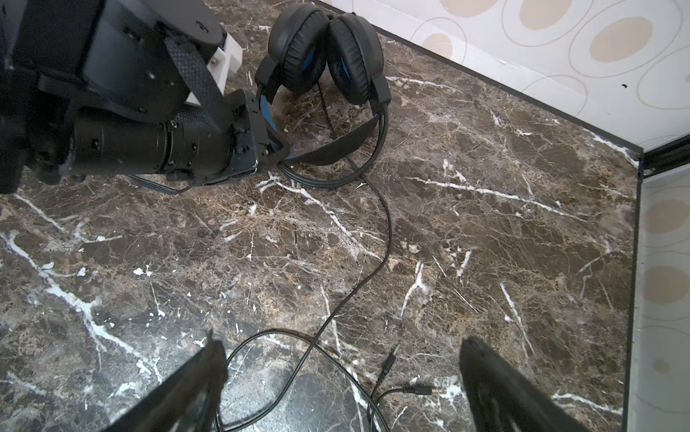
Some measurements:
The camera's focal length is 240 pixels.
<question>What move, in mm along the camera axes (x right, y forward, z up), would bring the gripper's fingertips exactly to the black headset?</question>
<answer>(-37, 215, 258)</answer>
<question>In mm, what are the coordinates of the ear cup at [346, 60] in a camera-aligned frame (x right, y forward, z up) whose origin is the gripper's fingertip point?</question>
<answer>(3, 207, 228)</answer>
